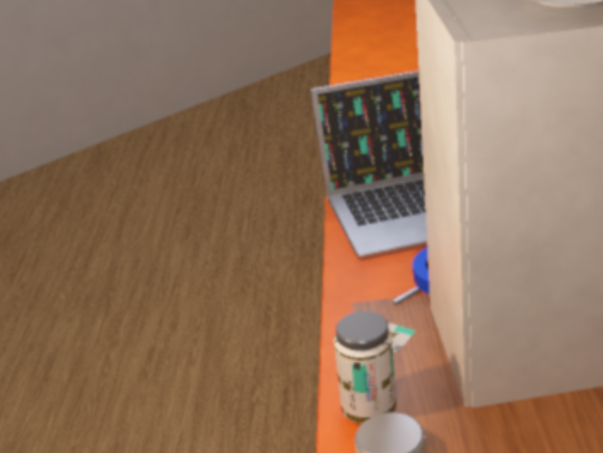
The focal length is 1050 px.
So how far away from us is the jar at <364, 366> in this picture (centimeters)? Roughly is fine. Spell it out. one hundred twenty-nine centimetres
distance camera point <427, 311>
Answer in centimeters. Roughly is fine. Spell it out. one hundred fifty-three centimetres
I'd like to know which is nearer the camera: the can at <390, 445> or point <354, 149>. the can at <390, 445>
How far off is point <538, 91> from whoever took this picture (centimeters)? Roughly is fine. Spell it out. one hundred thirteen centimetres
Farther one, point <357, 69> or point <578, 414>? point <357, 69>
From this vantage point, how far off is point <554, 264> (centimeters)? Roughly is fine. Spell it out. one hundred twenty-five centimetres
